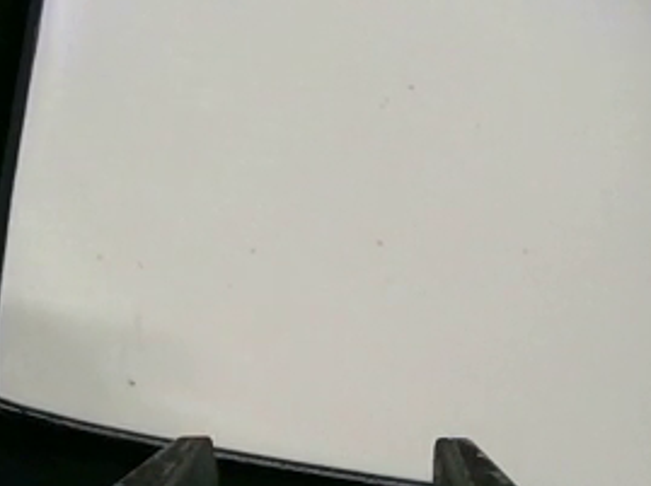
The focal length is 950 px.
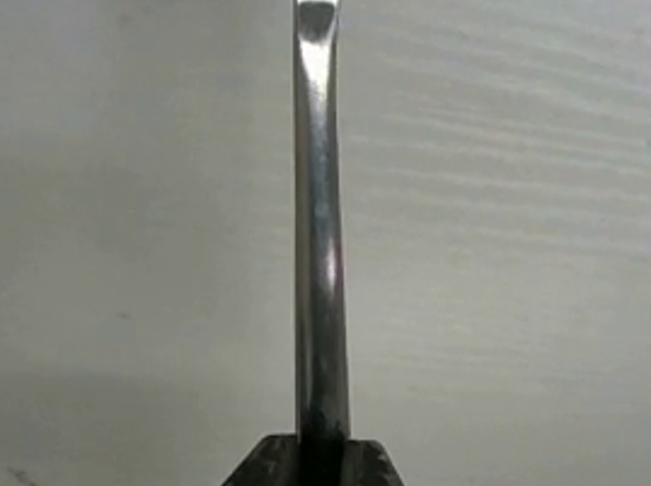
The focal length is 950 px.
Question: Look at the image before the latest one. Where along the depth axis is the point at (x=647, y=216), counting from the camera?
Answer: approximately 31.6 cm

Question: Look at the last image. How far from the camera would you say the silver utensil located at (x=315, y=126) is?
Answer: approximately 13.9 cm

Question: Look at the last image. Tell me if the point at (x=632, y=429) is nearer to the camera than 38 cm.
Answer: yep

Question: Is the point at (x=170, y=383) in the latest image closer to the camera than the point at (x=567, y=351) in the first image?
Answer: yep

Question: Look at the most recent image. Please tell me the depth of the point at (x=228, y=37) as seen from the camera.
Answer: approximately 19.0 cm

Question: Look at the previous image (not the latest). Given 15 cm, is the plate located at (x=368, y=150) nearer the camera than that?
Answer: nope

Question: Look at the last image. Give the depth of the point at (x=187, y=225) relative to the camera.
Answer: approximately 19.8 cm

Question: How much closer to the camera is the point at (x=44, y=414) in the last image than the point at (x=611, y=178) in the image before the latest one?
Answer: 11.1 cm

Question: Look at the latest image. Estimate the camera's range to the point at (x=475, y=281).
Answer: approximately 20.6 cm

